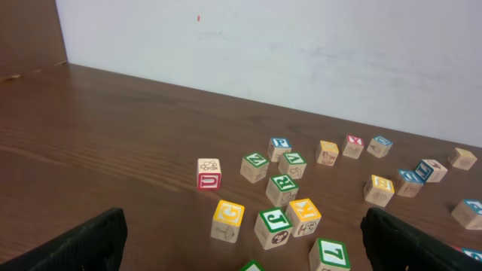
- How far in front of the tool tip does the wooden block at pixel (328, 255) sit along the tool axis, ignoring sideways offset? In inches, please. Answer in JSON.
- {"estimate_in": 3.7}
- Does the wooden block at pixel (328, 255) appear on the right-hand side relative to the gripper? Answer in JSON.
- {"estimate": true}
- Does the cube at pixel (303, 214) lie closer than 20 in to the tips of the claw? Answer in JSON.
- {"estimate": true}
